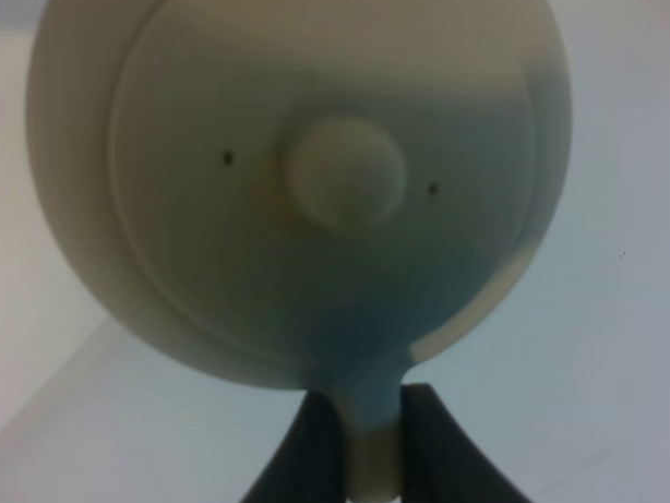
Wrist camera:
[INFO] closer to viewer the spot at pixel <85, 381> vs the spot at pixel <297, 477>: spot at pixel <297, 477>
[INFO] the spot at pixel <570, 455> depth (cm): 44
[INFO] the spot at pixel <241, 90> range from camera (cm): 12
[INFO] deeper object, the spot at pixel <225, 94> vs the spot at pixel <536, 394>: spot at pixel <536, 394>
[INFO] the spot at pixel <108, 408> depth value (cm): 51
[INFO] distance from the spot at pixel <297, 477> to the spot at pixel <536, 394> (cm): 37
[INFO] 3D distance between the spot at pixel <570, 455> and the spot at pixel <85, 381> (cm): 35
